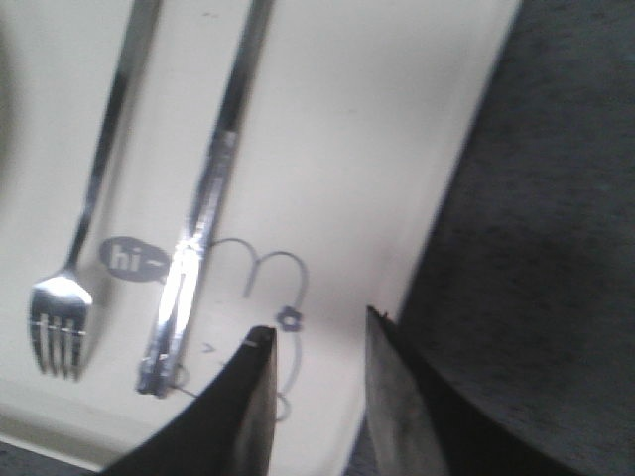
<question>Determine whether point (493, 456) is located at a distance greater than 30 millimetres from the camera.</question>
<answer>Yes</answer>
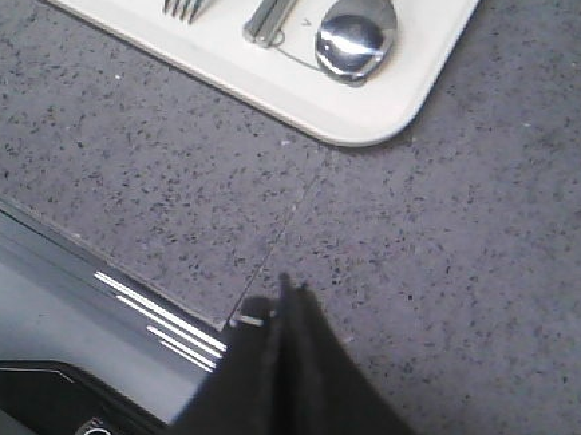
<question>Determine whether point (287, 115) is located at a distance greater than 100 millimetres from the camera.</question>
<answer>Yes</answer>
